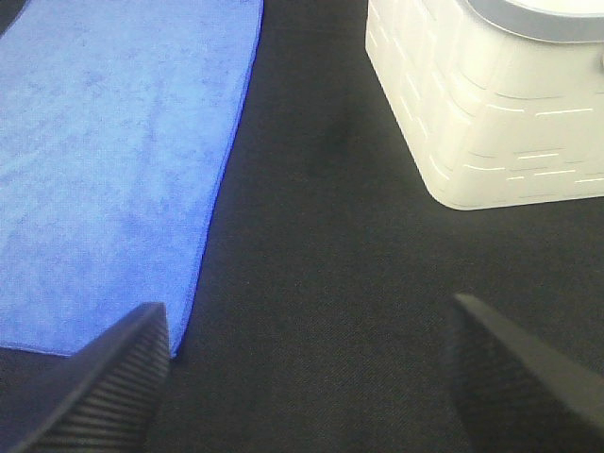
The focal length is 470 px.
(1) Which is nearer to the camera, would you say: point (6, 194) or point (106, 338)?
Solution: point (106, 338)
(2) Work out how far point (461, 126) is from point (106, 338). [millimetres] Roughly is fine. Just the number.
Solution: 341
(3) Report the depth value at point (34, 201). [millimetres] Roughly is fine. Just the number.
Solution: 453
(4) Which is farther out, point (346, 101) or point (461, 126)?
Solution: point (346, 101)
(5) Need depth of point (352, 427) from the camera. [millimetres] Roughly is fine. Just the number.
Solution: 331
